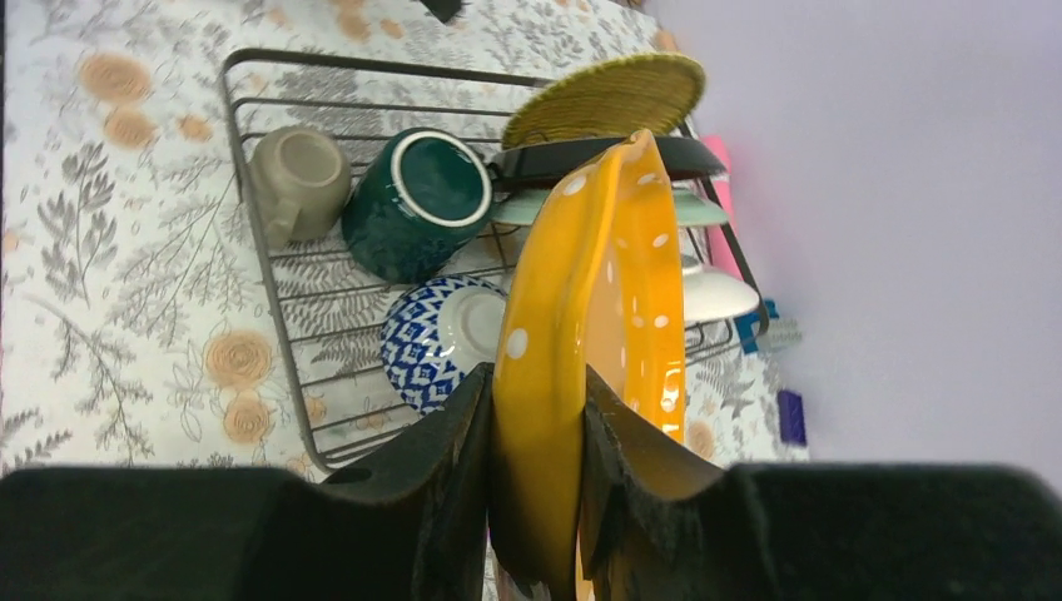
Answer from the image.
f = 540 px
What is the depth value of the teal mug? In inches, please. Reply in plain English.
The depth is 13.3 in.
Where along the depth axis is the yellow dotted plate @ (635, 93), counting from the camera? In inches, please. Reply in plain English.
I'd say 17.5 in.
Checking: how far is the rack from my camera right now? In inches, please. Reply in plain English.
I'd estimate 18.8 in.
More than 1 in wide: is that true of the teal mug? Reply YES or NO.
YES.
